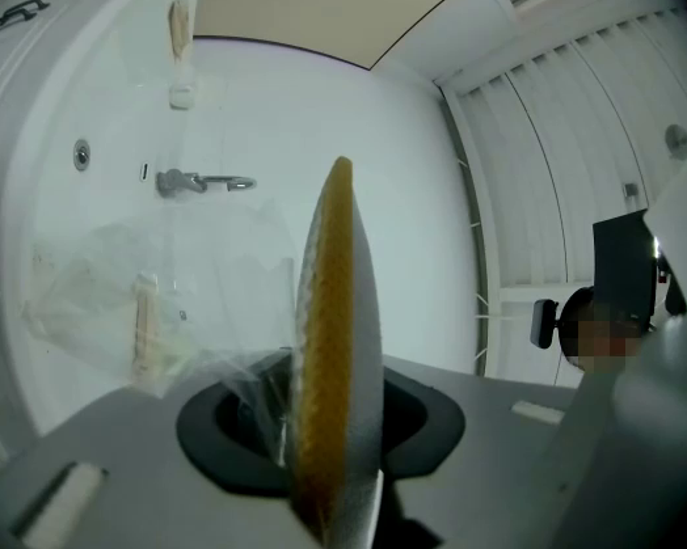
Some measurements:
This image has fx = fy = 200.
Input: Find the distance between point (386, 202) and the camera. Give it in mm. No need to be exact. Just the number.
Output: 888
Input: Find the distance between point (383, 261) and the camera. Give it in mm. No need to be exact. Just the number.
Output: 863
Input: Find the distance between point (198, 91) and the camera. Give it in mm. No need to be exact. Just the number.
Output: 408
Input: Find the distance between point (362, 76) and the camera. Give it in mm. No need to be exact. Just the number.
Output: 857
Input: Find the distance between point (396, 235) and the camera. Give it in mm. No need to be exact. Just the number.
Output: 918
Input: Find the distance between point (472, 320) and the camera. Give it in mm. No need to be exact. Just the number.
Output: 1409
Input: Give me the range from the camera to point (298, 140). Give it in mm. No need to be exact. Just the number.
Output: 638
